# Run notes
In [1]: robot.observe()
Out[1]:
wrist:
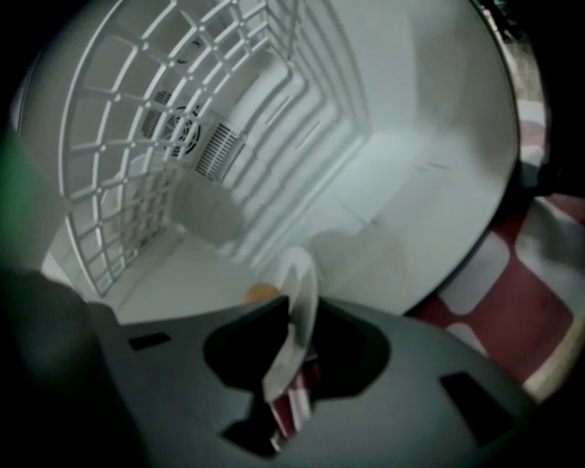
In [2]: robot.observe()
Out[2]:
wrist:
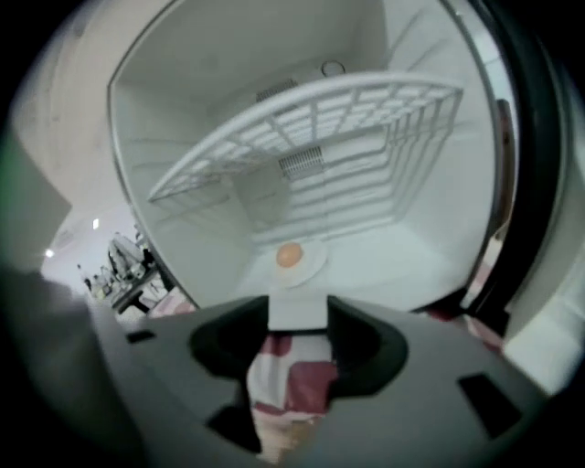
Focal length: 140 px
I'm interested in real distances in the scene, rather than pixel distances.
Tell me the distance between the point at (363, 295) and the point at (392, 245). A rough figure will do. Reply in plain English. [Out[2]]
The real-world distance between the point at (363, 295) and the point at (392, 245) is approximately 11 centimetres.
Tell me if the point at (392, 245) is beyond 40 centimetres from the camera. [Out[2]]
nope
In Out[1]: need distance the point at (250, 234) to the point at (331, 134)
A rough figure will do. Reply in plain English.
The vector from the point at (250, 234) to the point at (331, 134) has a length of 22 centimetres.
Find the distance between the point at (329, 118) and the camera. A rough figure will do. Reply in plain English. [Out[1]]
The point at (329, 118) lies at roughly 17 centimetres from the camera.
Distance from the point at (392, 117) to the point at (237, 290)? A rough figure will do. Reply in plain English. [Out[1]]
The point at (237, 290) and the point at (392, 117) are 34 centimetres apart.
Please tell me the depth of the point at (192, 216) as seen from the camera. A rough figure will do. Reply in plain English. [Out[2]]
The point at (192, 216) has a depth from the camera of 19 centimetres.
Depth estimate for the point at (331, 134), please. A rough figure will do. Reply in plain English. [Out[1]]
From where the picture was taken, the point at (331, 134) is about 18 centimetres away.
